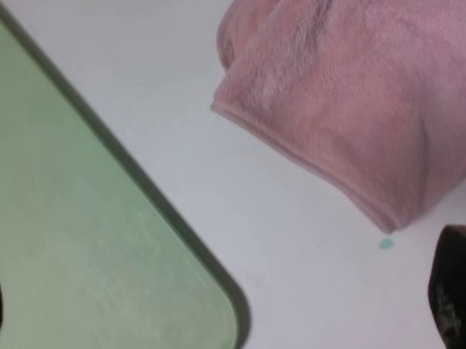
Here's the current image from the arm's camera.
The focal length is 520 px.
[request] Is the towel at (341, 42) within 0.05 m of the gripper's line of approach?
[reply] Nope
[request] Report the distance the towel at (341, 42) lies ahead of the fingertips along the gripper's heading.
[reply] 0.224 m
